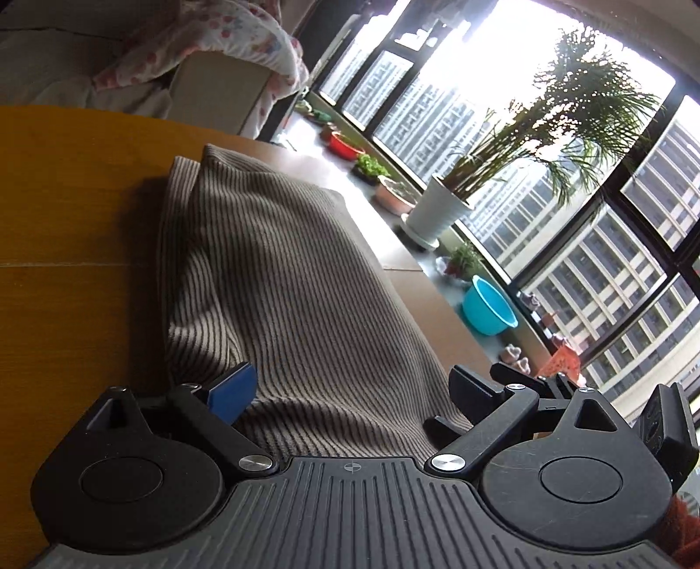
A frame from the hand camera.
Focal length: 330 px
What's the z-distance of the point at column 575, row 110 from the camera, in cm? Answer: Depth: 137.6 cm.
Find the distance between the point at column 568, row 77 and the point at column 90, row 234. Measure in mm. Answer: Roughly 2316 mm.
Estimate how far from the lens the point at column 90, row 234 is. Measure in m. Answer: Maybe 0.167 m.
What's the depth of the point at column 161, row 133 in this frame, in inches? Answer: It's roughly 12.0 in from the lens.
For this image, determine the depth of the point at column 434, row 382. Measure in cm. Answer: Roughly 22.4 cm.
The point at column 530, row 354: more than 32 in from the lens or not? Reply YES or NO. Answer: YES
